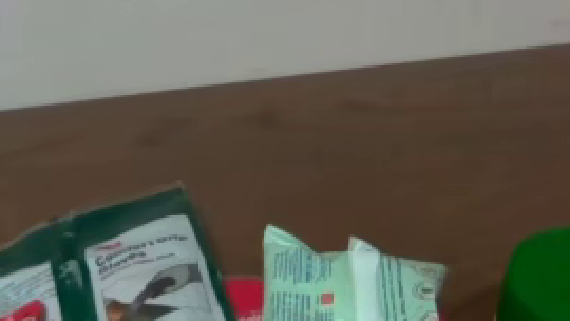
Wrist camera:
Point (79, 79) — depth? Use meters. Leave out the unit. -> 0.583
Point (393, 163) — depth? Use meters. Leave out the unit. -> 0.490
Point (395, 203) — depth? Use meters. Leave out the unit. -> 0.448
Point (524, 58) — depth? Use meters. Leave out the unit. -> 0.640
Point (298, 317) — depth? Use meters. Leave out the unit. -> 0.276
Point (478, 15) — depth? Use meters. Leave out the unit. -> 0.632
